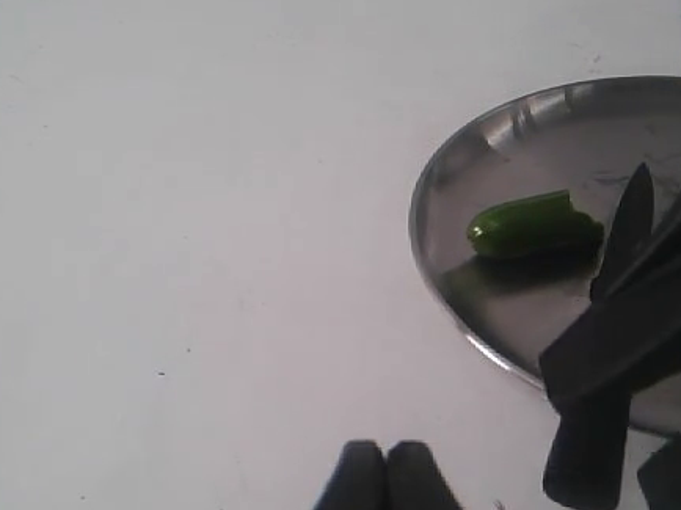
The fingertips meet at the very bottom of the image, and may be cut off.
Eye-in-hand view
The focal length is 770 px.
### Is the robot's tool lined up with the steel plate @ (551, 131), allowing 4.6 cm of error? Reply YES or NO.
NO

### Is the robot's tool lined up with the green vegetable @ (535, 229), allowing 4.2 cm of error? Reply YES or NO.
NO

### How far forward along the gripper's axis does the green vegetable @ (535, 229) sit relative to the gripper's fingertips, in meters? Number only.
0.232

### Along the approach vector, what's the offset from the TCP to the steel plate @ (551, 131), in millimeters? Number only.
336

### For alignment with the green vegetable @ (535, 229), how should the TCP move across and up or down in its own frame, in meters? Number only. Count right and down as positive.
0.070, 0.024

